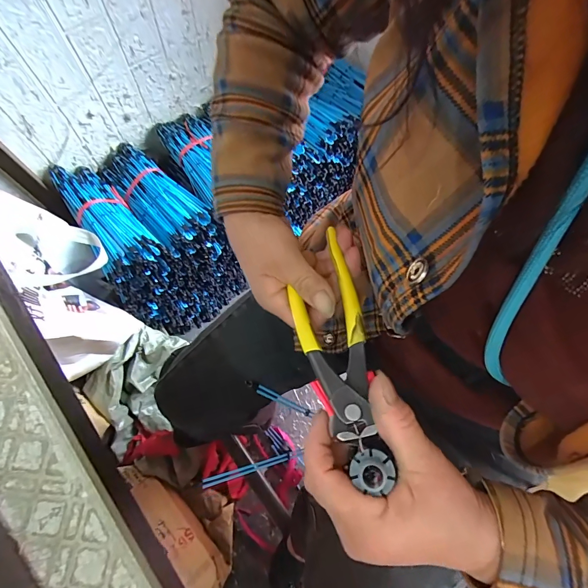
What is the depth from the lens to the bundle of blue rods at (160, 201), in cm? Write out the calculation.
Opposite edges: (110, 153), (210, 247)
True size parallel to the image plane ≈ 28.9 cm
Size in the image = √((210 - 110)² + (247 - 153)²) = 137 px
Focal length ≈ 340 px
Distance = focal length · true size / size in the image = 340 · 28.9 / 137 = 71.7 cm
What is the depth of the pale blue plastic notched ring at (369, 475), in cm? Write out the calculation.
Opposite edges: (372, 448), (372, 496)
True size parallel to the image plane ≈ 2.7 cm
Size in the image = 496 - 448 = 48 px
Distance = focal length · true size / size in the image = 340 · 2.7 / 48 = 19.1 cm
